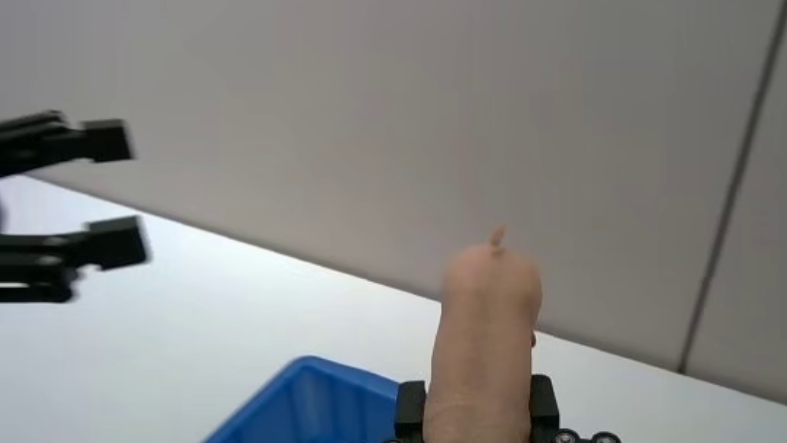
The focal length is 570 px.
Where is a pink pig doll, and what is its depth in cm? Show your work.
Position in the image: (488, 371)
Edges: (431, 367), (529, 391)
Span in pixels = sqrt((529 - 431)^2 + (391 - 367)^2) = 101 px
True span ≈ 2.7 cm
Depth = focal length * true span / span in pixels = 570 * 2.7 / 101 = 15.2 cm
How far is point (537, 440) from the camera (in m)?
0.148
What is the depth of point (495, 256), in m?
0.162
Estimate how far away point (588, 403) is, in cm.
45.7
